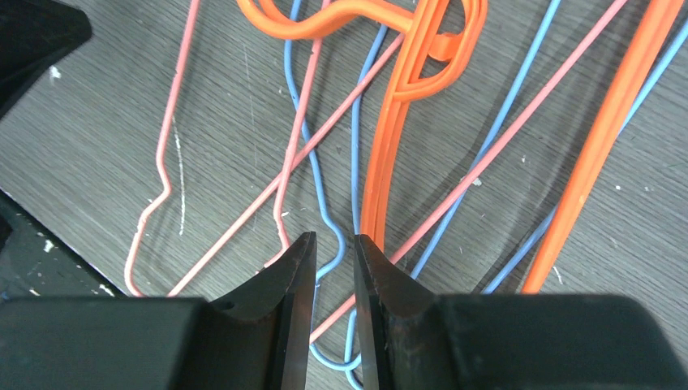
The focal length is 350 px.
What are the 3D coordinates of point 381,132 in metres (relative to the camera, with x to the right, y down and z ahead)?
(0.020, -0.033, 0.170)

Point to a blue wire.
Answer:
[316, 166]

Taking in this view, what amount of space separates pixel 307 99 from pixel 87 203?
6.86 inches

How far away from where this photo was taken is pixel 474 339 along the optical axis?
0.032m

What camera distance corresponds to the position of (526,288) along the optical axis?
0.172 meters

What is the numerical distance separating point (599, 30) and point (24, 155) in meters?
0.360

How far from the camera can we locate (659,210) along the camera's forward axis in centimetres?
16.4

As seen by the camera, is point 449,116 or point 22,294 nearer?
point 449,116

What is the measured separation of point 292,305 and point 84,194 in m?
0.231

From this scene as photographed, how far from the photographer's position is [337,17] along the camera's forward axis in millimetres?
164

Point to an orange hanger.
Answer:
[390, 155]

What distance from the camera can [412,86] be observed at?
16.6cm

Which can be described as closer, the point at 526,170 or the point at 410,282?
the point at 410,282

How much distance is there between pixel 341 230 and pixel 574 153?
0.125m

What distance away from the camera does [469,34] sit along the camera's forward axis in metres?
0.162

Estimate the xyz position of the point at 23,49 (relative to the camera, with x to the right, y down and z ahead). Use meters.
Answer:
(-0.123, -0.058, 0.135)

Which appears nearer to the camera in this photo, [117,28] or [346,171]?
[346,171]

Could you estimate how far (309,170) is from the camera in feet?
0.660

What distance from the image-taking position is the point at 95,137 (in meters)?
0.234
